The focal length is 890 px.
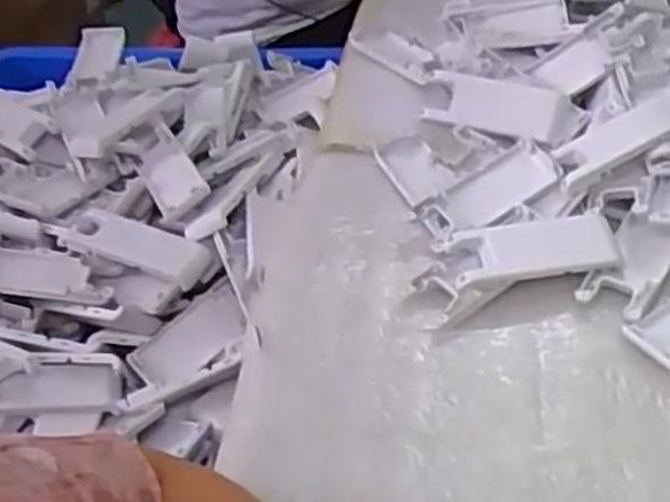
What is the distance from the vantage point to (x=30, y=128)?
723 mm

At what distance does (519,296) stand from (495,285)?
0.02 metres

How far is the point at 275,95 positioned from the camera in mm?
777

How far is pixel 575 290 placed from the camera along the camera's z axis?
52.8cm

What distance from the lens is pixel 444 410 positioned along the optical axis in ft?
1.55

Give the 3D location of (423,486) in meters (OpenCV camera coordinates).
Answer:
(0.044, 0.116, 0.439)

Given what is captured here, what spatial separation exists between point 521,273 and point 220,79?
34.8cm

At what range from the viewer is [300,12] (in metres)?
1.02

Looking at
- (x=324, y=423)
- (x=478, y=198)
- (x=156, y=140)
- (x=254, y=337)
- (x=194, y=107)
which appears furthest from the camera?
(x=194, y=107)

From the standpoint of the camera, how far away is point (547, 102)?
61.8cm

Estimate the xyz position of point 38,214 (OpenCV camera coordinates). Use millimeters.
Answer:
(-218, -27, 653)

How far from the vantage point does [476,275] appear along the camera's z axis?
525mm

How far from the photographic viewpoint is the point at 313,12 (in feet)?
3.36

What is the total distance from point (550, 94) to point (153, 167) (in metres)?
0.29

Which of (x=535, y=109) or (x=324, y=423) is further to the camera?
(x=535, y=109)

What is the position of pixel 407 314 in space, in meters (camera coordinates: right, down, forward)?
(0.043, 0.038, 0.525)

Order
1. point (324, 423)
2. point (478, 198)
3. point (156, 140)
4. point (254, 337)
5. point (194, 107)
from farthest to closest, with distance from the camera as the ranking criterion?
point (194, 107) > point (156, 140) > point (478, 198) > point (254, 337) > point (324, 423)

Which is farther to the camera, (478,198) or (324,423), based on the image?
(478,198)

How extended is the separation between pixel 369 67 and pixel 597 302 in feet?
0.98

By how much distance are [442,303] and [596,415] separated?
0.11 meters

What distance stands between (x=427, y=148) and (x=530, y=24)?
0.591 feet

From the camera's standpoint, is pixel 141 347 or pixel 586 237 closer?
pixel 586 237

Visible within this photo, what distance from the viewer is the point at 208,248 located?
62.2cm
